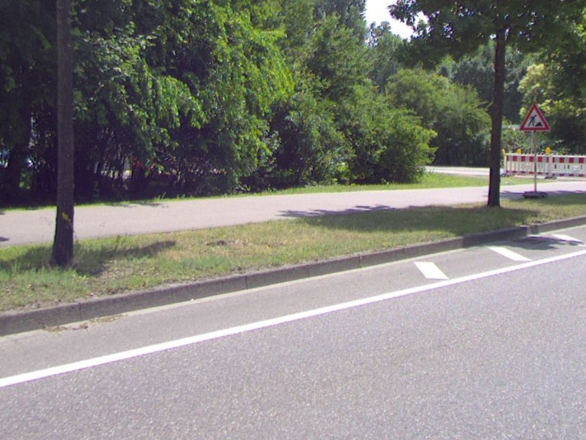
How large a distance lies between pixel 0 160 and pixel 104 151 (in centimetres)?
280

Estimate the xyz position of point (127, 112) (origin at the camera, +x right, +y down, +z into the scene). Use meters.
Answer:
(-4.17, -2.58, 16.72)

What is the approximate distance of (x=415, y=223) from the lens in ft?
38.8

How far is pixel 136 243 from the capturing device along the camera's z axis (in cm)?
880

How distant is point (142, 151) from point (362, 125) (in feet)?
33.2

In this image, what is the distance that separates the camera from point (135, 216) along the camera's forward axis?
441 inches

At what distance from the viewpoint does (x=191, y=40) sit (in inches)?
687

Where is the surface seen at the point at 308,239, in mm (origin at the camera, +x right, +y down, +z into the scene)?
(192, 244, 9563)

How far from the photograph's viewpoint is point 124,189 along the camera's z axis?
19976 mm

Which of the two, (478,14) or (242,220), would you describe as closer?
(242,220)

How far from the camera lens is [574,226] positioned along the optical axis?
524 inches

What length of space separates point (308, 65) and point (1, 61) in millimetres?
13310

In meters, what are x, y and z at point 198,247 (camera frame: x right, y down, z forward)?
(-1.20, 0.33, 8.59)

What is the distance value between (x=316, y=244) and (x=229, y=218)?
307 centimetres

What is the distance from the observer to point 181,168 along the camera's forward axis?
68.3 ft

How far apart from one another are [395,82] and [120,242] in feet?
147

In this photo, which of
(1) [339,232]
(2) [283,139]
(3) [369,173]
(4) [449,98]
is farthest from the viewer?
(4) [449,98]

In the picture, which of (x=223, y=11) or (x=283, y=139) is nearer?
(x=223, y=11)

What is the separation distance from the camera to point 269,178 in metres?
22.0

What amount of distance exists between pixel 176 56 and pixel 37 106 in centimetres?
457

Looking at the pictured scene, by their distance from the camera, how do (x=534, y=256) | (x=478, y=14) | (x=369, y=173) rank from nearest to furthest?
(x=534, y=256)
(x=478, y=14)
(x=369, y=173)

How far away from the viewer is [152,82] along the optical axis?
1520cm

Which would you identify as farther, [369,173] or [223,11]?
[369,173]
